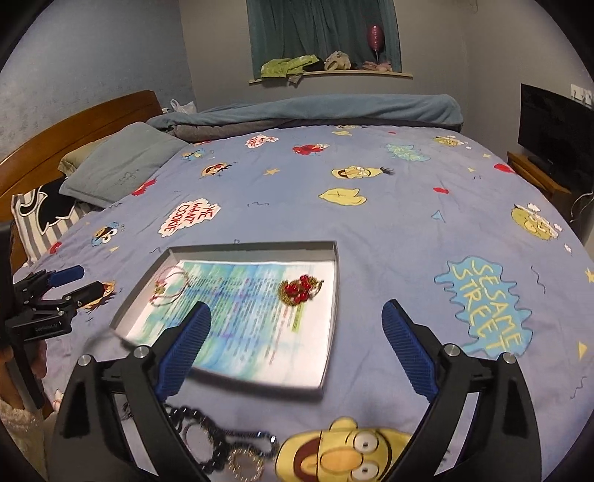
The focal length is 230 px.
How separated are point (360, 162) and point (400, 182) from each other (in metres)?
0.162

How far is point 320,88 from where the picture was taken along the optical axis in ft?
6.009

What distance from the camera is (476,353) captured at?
6.56 inches

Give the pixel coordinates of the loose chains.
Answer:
(222,443)

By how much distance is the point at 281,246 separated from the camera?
0.317 metres

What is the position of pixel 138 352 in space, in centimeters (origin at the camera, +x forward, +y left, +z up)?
(6.2, 5.6, -4.0)

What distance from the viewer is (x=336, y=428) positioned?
14.9cm

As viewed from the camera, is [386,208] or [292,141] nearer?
[386,208]

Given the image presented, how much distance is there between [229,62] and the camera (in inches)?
67.82

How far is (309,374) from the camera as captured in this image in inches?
7.68

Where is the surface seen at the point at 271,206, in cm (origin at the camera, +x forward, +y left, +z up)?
(47.3, 4.8, 7.6)

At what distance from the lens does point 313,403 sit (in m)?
0.170

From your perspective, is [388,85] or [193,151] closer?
[193,151]

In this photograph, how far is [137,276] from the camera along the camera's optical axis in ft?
1.191

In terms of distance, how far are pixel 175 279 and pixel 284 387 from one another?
27.1 centimetres

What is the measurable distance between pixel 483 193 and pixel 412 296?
382mm

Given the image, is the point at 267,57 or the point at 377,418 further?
the point at 267,57

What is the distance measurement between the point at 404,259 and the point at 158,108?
2042 millimetres
